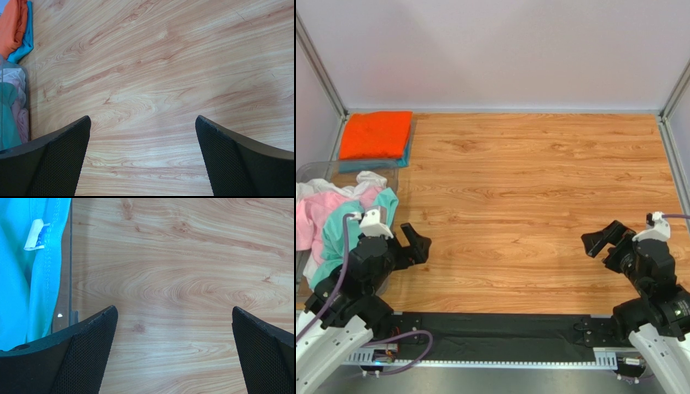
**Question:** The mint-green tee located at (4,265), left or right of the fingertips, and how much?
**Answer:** 17.8 cm to the left

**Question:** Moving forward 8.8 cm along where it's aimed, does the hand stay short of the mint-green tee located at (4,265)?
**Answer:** No

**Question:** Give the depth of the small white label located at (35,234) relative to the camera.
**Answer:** Roughly 22.1 cm

